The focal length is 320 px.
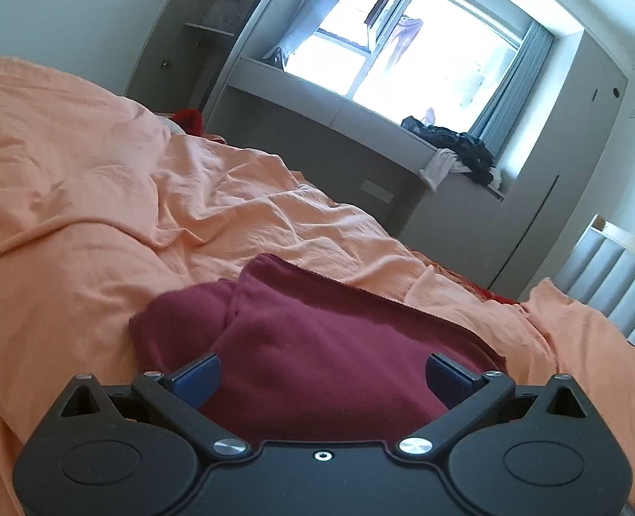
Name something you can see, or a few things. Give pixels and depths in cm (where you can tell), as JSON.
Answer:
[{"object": "crumpled orange bed sheet", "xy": [86, 207], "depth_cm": 23.4}, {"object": "folded dark red soft cloth", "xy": [320, 360]}]

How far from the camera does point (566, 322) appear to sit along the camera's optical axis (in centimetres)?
66.8

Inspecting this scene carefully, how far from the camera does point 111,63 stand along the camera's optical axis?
1260 millimetres

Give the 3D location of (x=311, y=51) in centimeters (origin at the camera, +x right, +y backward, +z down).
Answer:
(-5.3, -213.6, -165.1)

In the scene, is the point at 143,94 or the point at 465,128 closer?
the point at 143,94

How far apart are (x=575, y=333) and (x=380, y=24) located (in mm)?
2423

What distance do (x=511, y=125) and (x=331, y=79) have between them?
1447 mm

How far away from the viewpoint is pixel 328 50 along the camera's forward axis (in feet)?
7.036

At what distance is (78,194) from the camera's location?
0.245 m

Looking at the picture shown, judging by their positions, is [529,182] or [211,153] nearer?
[211,153]

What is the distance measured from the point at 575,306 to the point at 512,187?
4.046 ft

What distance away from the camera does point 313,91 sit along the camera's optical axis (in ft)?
5.518

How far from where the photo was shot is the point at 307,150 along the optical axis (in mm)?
2224

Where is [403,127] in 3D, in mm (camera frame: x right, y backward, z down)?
(543, -1848, -839)

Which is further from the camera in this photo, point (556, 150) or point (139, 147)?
point (556, 150)

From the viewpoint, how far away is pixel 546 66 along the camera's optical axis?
1663 mm

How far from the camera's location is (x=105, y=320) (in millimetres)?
166

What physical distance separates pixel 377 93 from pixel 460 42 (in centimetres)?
95.3
